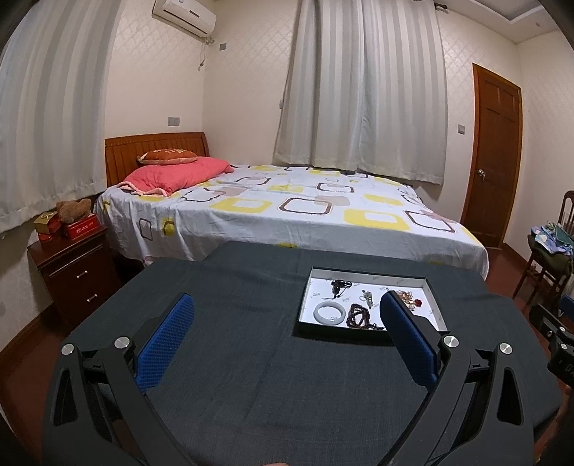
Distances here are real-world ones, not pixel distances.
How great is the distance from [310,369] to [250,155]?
219.6 centimetres

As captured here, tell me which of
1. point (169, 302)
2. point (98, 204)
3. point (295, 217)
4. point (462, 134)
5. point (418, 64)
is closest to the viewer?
point (169, 302)

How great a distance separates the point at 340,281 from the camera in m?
0.581

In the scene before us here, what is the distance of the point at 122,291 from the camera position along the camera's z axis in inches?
18.83

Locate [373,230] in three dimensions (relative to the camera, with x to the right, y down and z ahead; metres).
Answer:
(0.304, -0.010, 0.754)

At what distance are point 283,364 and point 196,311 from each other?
0.751ft

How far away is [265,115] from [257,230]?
1671 mm

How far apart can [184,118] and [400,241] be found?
2.187 m

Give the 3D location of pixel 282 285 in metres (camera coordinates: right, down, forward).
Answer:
(-0.012, 0.133, 0.563)

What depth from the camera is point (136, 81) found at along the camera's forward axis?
1.191 meters

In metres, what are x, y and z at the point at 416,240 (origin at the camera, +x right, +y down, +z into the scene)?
(0.464, 0.028, 0.720)

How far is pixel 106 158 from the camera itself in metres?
1.080

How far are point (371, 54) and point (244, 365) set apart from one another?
2359 millimetres

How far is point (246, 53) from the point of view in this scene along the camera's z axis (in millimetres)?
1807

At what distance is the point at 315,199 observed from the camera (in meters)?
1.100

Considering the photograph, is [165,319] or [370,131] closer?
[165,319]

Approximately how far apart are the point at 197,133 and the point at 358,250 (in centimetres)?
212.6

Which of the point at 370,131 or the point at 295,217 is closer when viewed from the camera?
the point at 295,217

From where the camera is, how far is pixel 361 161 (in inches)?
77.27

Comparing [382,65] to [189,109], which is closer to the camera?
[382,65]

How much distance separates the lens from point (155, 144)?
1.538 m

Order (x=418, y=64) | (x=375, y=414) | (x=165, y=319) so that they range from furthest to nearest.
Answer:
(x=418, y=64), (x=375, y=414), (x=165, y=319)

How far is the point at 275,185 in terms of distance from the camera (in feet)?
4.512
